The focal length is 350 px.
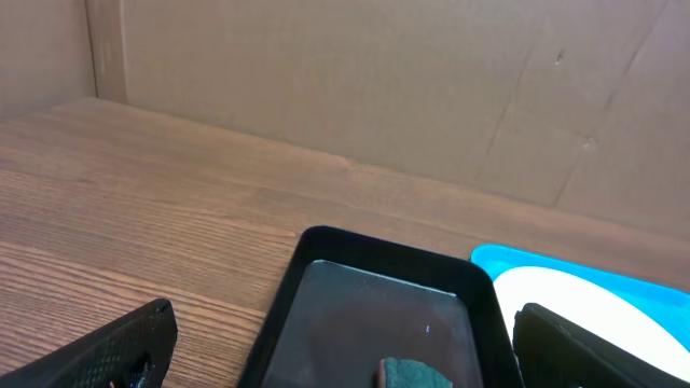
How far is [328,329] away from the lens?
0.30 meters

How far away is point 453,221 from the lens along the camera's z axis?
504 mm

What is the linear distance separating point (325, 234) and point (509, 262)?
0.24 m

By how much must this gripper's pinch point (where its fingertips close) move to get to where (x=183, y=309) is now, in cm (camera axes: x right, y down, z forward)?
(-13.4, 6.2, 19.4)

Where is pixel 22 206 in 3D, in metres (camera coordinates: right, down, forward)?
(-0.336, 0.012, 0.359)

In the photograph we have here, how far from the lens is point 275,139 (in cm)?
64.0

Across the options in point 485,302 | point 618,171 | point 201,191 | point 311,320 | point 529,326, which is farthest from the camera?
point 618,171

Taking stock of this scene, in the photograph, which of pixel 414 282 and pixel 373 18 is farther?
pixel 373 18

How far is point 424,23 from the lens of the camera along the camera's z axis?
52.0cm

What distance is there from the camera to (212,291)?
31.2 centimetres

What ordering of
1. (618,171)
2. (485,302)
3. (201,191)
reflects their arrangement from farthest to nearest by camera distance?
(618,171), (201,191), (485,302)

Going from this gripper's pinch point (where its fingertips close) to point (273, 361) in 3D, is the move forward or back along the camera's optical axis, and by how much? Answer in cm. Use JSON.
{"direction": "forward", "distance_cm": 16.8}

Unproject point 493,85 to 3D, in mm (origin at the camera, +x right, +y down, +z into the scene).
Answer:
(229, -171, 545)

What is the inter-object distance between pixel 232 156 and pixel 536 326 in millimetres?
523

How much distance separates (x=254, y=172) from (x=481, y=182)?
15.25 inches

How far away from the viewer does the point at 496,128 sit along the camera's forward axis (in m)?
0.57

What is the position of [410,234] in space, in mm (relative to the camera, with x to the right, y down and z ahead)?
(82, 51, 454)

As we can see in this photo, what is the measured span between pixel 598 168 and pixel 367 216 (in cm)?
41.3

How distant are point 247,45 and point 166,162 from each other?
23.2cm

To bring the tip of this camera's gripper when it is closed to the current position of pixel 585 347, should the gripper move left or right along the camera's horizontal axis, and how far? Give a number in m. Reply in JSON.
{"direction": "right", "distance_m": 0.049}

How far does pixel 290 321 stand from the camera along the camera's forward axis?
0.30 m

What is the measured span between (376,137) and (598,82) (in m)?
0.35

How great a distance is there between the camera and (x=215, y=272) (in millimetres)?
333

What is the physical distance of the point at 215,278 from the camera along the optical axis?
1.071ft

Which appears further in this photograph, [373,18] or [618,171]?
[618,171]

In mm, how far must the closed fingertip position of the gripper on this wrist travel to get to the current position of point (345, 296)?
247

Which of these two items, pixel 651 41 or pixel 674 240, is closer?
pixel 651 41
